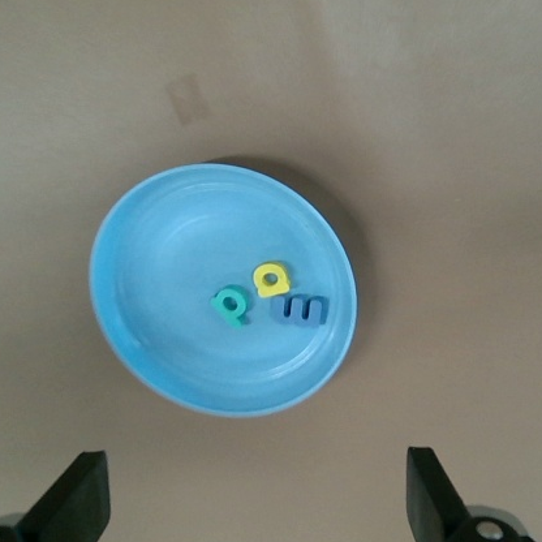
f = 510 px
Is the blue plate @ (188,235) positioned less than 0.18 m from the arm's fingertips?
No
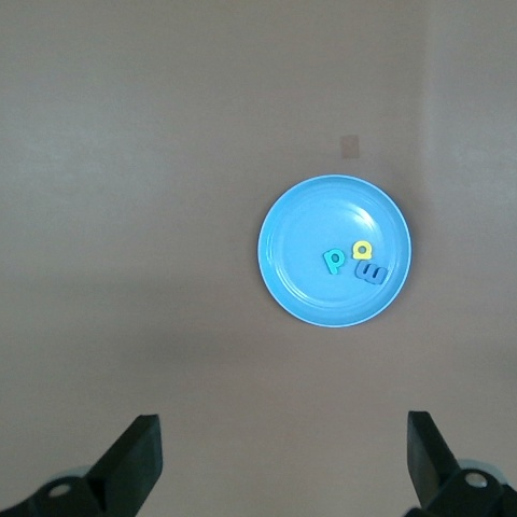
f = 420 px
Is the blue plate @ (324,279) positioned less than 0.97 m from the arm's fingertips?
Yes
